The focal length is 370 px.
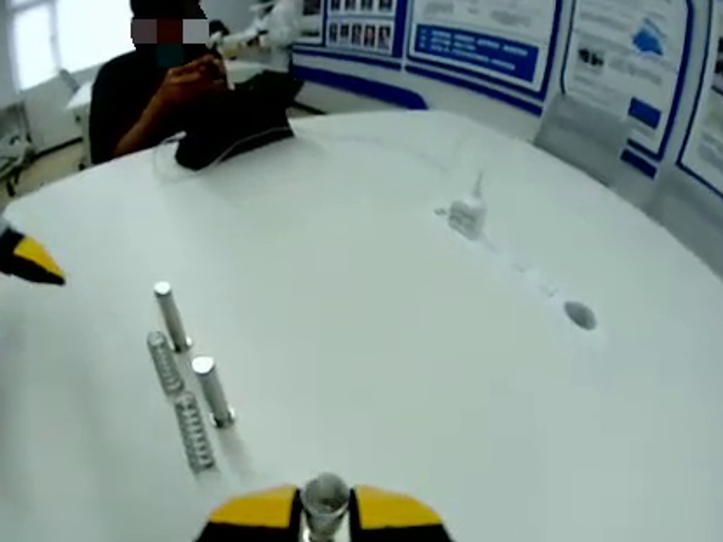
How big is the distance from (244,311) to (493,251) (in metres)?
0.277

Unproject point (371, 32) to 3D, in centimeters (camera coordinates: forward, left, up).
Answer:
(267.8, -13.9, 206.4)

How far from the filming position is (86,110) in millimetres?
1469

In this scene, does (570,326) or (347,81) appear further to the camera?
(347,81)

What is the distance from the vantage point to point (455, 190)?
1.720 feet

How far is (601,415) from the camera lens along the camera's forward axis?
0.767 feet

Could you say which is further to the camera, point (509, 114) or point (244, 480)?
point (509, 114)

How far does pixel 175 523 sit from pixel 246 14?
4.883 metres

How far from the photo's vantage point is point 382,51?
8.808ft

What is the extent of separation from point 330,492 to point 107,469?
0.523ft

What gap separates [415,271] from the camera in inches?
13.83

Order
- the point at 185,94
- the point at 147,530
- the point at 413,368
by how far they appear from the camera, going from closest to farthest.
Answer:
the point at 147,530 < the point at 413,368 < the point at 185,94

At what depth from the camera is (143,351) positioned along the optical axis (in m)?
0.239

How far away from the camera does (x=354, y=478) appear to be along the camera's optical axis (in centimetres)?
18.6

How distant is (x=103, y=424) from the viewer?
0.184 m

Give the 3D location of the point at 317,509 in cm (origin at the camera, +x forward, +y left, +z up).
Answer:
(10.5, 1.3, -8.1)

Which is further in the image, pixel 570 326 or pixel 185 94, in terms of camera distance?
pixel 185 94

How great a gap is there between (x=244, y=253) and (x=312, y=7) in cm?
398.4

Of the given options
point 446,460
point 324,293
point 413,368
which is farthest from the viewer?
point 324,293

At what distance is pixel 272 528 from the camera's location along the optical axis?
6.7 centimetres

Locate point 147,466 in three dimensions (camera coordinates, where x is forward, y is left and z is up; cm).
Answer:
(16.9, 12.8, -11.5)

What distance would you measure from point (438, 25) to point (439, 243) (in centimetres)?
250.8

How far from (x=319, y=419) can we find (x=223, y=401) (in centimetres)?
6.1
